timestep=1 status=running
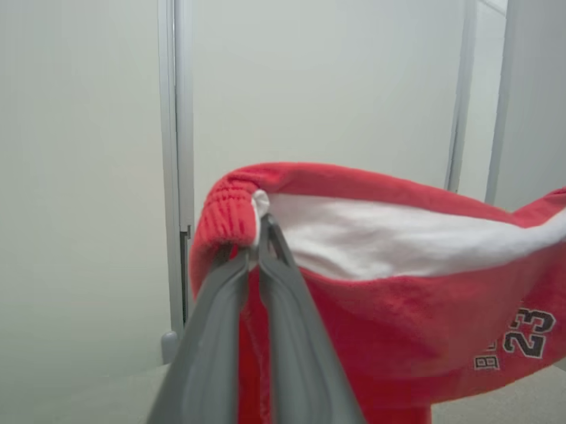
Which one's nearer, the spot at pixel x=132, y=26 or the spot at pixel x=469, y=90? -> Closer: the spot at pixel x=132, y=26
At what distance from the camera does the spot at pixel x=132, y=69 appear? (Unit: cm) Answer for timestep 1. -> Approximately 53.5 cm.
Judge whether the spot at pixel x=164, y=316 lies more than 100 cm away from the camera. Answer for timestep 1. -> no
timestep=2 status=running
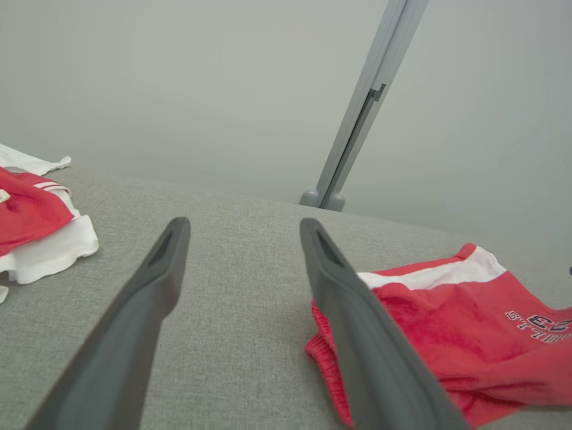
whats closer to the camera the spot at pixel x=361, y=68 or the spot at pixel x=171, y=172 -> It's the spot at pixel x=361, y=68.
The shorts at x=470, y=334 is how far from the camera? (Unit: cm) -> Maybe 21.5 cm.
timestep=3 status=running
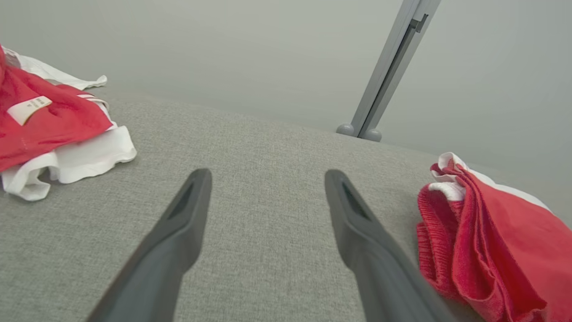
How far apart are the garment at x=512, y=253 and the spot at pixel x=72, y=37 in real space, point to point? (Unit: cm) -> Estimated: 80.4 cm.
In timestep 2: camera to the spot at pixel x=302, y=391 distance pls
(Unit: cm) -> The spot at pixel x=302, y=391 sits about 19.7 cm away.
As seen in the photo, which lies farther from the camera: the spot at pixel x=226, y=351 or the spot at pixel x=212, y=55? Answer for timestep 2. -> Probably the spot at pixel x=212, y=55.
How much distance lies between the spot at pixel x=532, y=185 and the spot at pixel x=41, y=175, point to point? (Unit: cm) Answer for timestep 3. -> That's roughly 58.2 cm.
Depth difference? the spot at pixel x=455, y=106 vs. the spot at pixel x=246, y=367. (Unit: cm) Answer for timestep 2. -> 42.4 cm behind.
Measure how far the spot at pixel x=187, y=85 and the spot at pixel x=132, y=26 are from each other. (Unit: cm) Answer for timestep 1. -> The distance is about 14.7 cm.
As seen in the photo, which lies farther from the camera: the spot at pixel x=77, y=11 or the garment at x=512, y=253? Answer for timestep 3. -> The spot at pixel x=77, y=11 is the farther one.
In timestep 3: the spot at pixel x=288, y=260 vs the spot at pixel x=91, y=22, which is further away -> It's the spot at pixel x=91, y=22.
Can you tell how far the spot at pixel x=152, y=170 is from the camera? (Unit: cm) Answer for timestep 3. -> Depth: 25.9 cm.
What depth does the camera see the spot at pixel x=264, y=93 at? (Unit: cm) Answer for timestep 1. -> The camera is 70.2 cm from the spot at pixel x=264, y=93.
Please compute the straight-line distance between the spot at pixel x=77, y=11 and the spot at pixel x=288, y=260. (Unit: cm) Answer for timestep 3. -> Roughly 67.3 cm.
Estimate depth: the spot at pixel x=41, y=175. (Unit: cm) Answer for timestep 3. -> I'd estimate 22.5 cm.
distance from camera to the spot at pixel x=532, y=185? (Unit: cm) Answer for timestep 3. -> Depth: 42.7 cm.
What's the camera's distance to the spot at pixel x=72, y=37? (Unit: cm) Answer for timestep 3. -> 60.7 cm or so.
